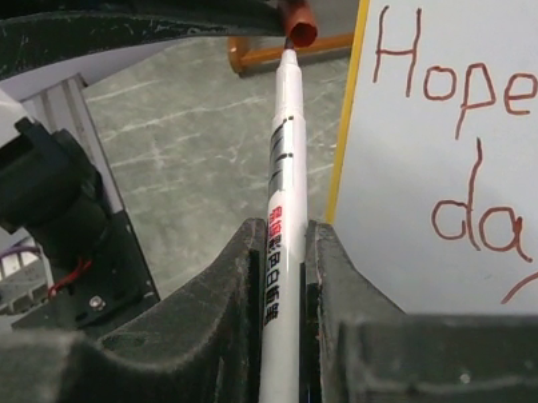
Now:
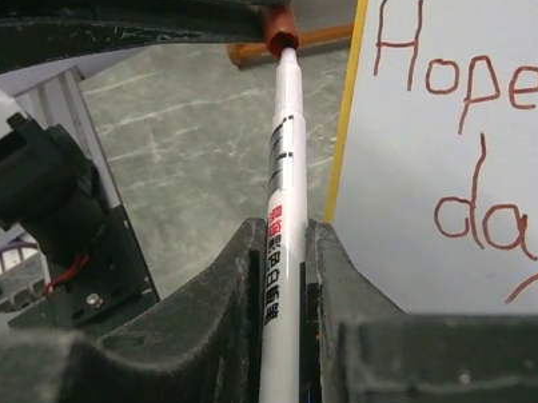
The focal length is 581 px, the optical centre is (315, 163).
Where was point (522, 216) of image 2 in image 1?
[517, 219]
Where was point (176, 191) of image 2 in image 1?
[178, 196]
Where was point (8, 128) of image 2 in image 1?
[16, 132]
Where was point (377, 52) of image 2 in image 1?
[376, 60]
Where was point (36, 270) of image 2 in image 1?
[36, 276]
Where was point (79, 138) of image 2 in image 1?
[83, 143]
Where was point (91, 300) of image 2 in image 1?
[94, 303]
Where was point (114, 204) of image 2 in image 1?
[116, 209]
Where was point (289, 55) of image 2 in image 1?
[290, 56]
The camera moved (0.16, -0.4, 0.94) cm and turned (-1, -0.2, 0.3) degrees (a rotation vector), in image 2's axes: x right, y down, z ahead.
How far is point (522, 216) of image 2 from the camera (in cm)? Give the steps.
Match in image 1: (517, 219)
Lens distortion: small
Without the rotation = (517, 219) rotated by (1, 0.2, -0.3) degrees = (519, 208)
Parallax in y = 208 - 216 = -8 px, too small to triangulate
Depth by eye: about 31.1 cm
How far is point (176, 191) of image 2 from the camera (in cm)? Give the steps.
Match in image 1: (178, 196)
Lens distortion: small
Without the rotation = (178, 196) rotated by (1, 0.2, -0.3) degrees = (180, 187)
Parallax in x = 180 - 176 = 4 px, too small to triangulate
Depth by eye: about 57.3 cm
